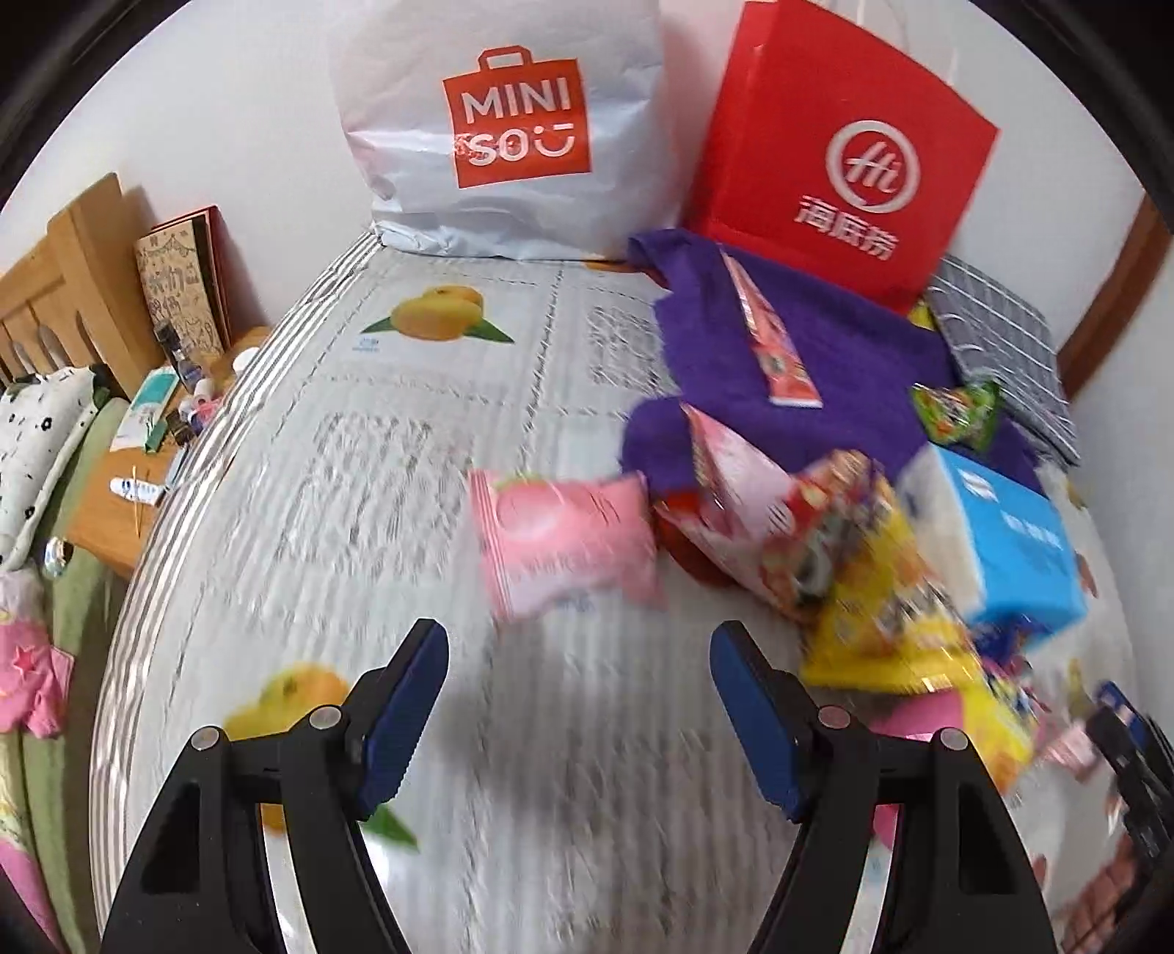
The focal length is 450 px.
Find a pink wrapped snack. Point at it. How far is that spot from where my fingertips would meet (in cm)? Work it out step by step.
Where the fingertips would meet: pixel (578, 628), depth ≈ 13.1 cm
Pink wrapped snack: pixel (561, 547), depth ≈ 15.3 cm
Forward = object depth - fingertip depth = 15.3 - 13.1 = 2.2 cm
Right of the fingertips ≈ -0.6 cm
Down from the fingertips ≈ -2.2 cm
Distance = sqrt(forward^2 + right^2 + down^2) = sqrt(2.2^2 + (-0.6)^2 + (-2.2)^2) = 3.2 cm
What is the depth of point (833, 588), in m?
0.15
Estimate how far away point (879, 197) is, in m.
0.23
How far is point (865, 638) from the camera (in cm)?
13.2
